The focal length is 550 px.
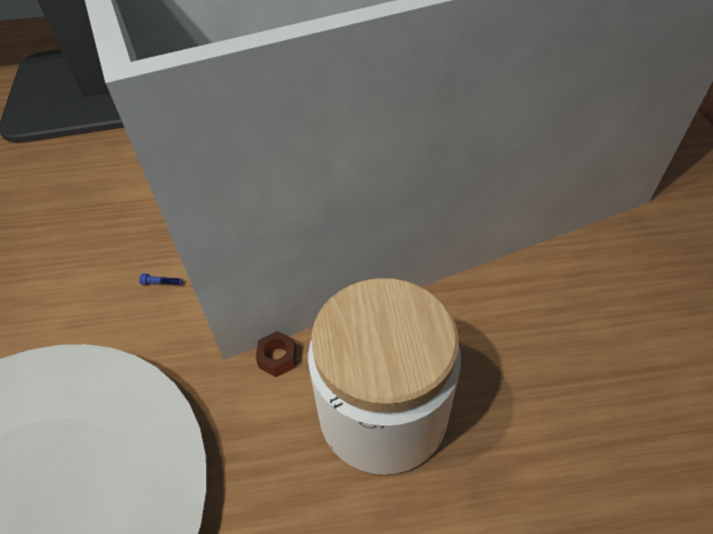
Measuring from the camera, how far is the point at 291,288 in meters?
0.363

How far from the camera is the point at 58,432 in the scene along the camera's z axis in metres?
0.354

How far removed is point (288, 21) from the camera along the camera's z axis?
49.2cm

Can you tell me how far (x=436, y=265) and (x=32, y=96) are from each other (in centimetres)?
48.5

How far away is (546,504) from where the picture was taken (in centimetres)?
32.1

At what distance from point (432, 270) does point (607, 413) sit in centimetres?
15.3

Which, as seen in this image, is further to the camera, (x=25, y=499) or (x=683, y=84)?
(x=683, y=84)

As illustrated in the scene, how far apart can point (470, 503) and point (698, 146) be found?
0.415 meters

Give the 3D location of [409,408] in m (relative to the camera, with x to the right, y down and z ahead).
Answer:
(0.026, 0.070, 0.271)

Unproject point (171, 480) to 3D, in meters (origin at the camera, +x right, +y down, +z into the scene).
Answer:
(-0.109, 0.126, 0.323)

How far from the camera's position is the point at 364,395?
0.264 m

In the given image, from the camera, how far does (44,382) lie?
0.368 metres

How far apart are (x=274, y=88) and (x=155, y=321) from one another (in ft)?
0.761

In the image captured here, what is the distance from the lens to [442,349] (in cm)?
27.8

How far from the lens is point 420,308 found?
295mm

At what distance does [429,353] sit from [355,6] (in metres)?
0.369

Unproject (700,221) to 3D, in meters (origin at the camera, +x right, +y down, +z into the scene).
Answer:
(0.290, -0.038, 0.462)

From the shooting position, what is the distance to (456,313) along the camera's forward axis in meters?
0.409

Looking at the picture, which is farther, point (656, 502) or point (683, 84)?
point (683, 84)

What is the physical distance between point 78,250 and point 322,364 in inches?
11.50
